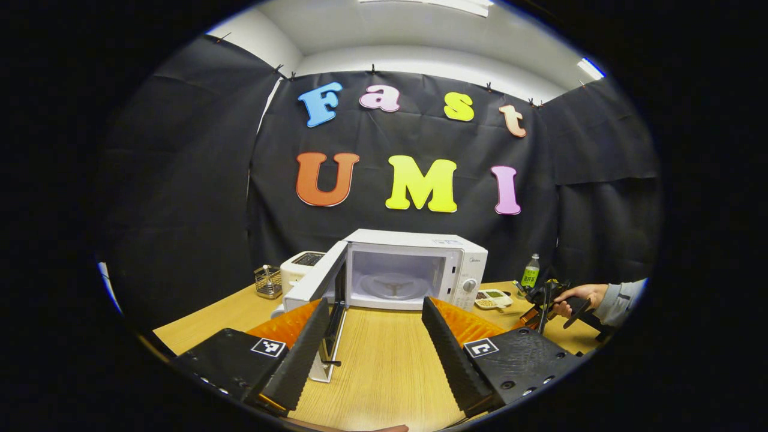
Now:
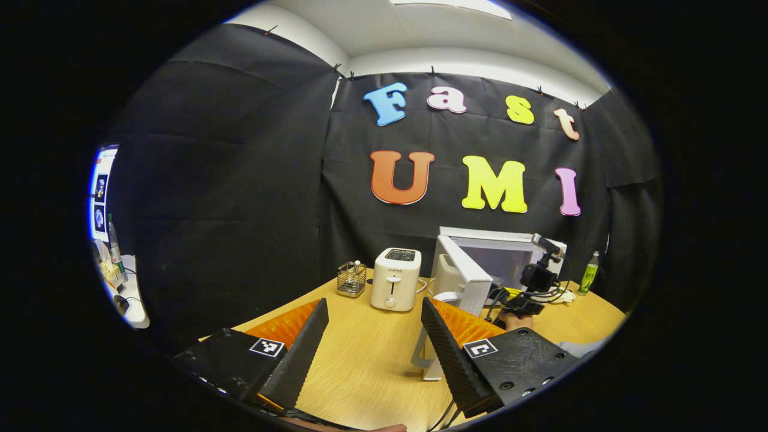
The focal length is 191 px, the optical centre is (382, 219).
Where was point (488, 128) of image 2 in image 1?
[420, 126]
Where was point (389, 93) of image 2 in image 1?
[323, 94]
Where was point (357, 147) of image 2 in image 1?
[286, 150]
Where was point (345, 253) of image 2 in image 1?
[275, 255]
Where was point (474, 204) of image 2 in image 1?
[399, 205]
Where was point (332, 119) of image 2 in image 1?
[265, 121]
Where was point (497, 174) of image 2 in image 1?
[424, 173]
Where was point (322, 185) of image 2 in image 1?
[251, 189]
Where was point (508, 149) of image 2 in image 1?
[440, 147]
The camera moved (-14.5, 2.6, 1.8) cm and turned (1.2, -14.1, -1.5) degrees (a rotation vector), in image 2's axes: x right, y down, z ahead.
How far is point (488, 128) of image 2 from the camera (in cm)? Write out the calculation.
Match in image 1: (420, 126)
Lens distortion: too large to triangulate
Depth ≈ 80.6 cm
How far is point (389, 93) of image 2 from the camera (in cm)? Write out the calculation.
Match in image 1: (323, 94)
Lens distortion: too large to triangulate
Depth ≈ 92.6 cm
